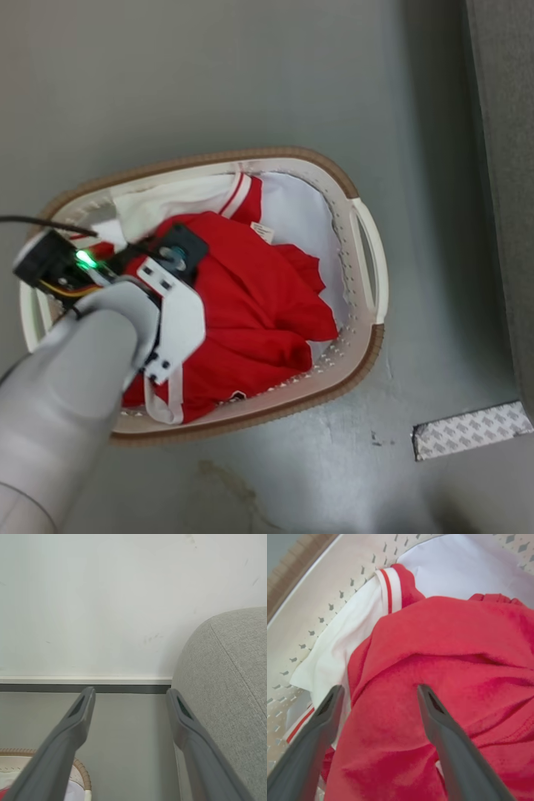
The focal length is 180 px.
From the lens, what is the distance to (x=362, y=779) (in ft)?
0.321

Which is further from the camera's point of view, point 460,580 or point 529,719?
point 460,580

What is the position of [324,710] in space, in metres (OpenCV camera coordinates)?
(-0.036, 0.021, 0.083)

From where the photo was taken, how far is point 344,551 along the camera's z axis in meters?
0.122

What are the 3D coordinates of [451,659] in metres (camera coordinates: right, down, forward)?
(0.031, -0.005, 0.117)

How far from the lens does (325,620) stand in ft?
0.498

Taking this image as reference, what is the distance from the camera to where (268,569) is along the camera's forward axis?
0.771 ft

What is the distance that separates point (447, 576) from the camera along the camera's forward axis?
7.47 inches

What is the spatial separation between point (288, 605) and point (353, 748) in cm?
10.0

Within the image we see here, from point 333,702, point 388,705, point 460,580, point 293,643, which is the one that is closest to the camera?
point 333,702

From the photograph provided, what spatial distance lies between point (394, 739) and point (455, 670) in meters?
0.055

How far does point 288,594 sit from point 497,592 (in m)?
0.190

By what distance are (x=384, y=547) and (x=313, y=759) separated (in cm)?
16.4

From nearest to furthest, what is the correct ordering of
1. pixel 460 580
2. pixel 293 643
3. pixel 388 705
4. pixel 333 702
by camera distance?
pixel 333 702
pixel 388 705
pixel 293 643
pixel 460 580

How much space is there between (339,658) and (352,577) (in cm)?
6.8

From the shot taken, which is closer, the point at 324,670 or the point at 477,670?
the point at 477,670

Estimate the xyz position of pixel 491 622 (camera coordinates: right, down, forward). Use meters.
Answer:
(0.060, -0.030, 0.129)

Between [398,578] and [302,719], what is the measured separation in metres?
0.160

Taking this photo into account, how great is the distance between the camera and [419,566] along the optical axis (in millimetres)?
188

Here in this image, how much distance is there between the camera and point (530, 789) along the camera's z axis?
12.4 centimetres

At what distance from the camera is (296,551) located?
92 mm

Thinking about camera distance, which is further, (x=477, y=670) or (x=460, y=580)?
(x=460, y=580)

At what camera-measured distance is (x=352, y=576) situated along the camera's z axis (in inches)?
5.81
